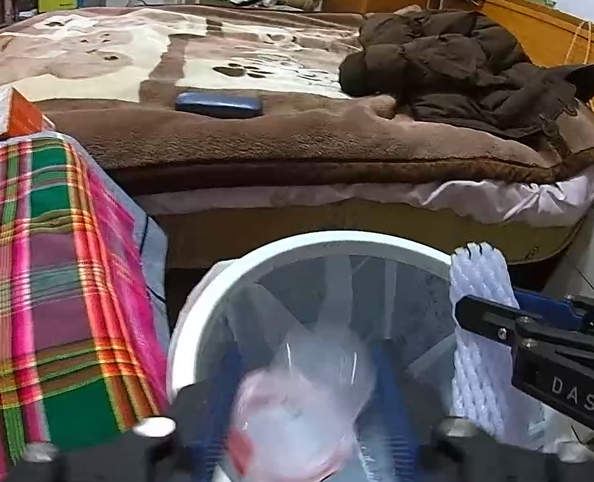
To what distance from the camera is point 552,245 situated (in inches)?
28.87

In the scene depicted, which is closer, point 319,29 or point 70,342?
point 70,342

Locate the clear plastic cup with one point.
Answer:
[297,418]

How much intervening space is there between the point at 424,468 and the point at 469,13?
1.050 m

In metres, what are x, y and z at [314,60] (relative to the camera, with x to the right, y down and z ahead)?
(0.047, -0.510, 1.046)

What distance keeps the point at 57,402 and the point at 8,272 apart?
10.7cm

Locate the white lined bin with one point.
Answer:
[193, 321]

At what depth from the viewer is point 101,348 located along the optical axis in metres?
0.189

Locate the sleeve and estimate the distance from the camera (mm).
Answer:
(478, 366), 173 mm

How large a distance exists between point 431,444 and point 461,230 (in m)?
0.655

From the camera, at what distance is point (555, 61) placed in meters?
1.082

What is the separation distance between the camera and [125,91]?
25.22 inches

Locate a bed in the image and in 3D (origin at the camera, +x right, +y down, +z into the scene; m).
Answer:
[245,127], at (-0.072, -0.159, 0.541)

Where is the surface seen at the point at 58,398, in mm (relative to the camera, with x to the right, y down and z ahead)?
(-119, 77, 161)

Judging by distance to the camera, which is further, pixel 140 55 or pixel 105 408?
pixel 140 55

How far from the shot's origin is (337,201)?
58.6 cm

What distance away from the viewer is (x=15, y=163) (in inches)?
11.92

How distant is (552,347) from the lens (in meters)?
0.121

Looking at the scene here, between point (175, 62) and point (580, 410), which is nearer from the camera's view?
point (580, 410)

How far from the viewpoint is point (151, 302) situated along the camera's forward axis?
1.266 feet

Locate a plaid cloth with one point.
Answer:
[38, 269]

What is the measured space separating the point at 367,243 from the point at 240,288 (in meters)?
0.104
